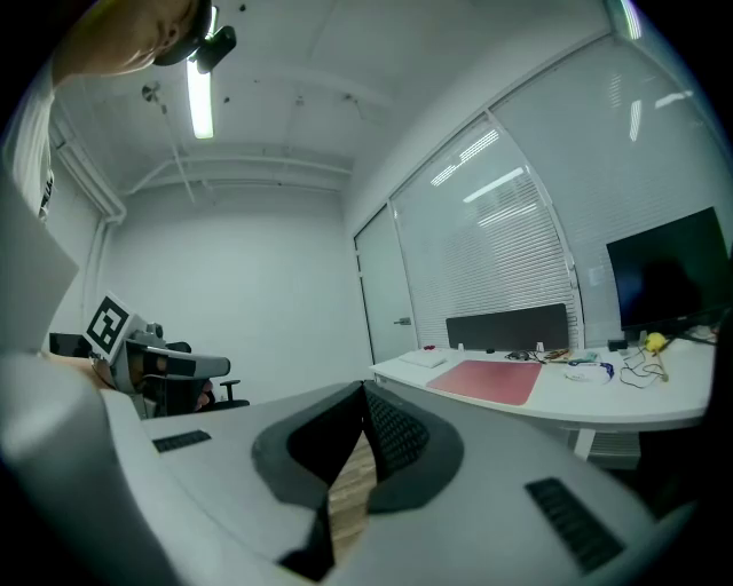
Operator: How far back from the lens is the spot at pixel [371, 302]?
Robot: About 2.22 metres.
Operator: Please tell me the depth of the spot at pixel [328, 151] as seen from the camera.
Robot: About 2.05 metres.
Operator: What's the distance from my viewpoint to the spot at pixel [503, 306]?
Robot: About 0.90 metres.
